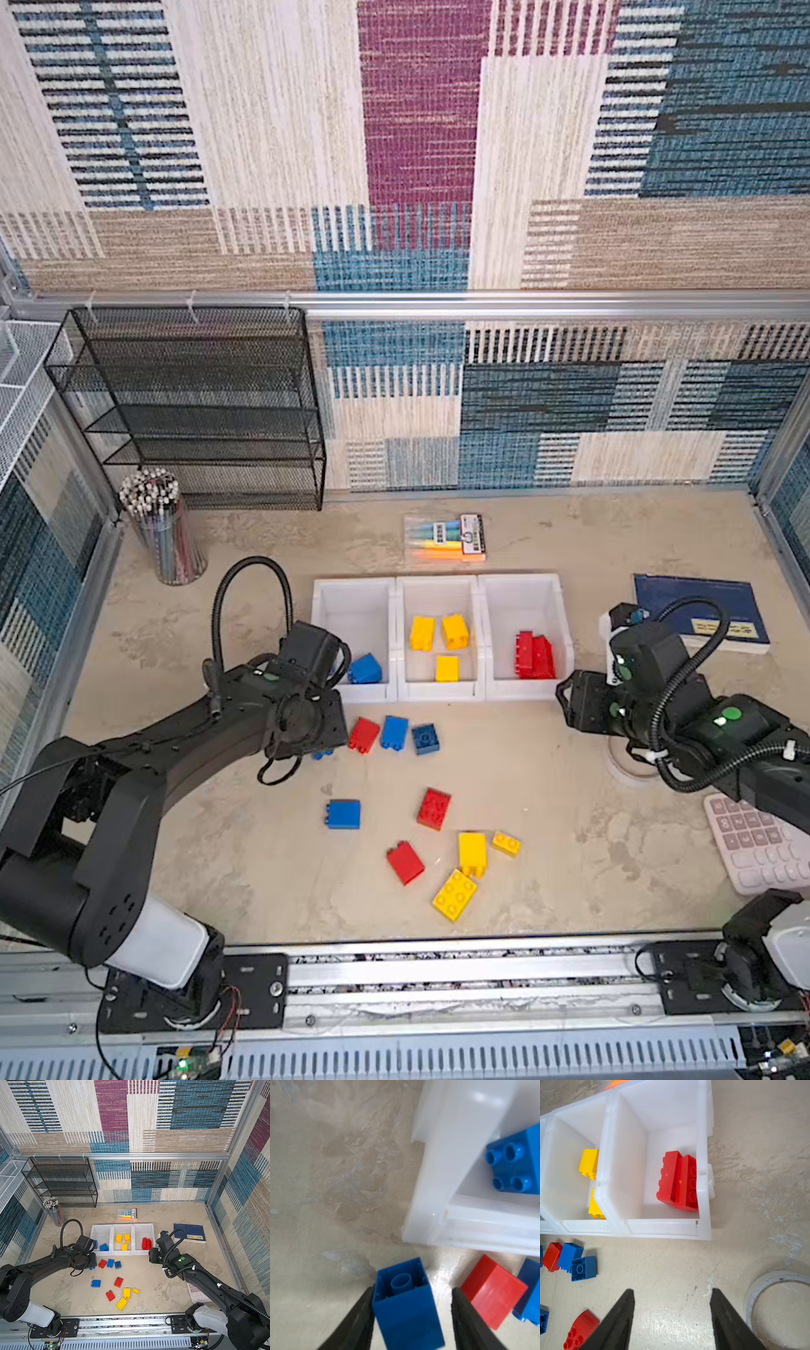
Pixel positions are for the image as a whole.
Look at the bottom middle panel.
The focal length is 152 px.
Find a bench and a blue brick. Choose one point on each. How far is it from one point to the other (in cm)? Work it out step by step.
Bench: pixel (276, 1173), depth ≈ 9.2 cm
Blue brick: pixel (404, 1309), depth ≈ 8.0 cm
Offset in the image plane ≈ 10.5 cm
Depth offset = 9.2 − 8.0 = 1.2 cm
Total distance = √(offset in the image plane² + depth offset²) = √(10.5² + 1.2²) = 10.6 cm
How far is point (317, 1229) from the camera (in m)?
0.099
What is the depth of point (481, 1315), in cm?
10.7
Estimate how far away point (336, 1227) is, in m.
0.101
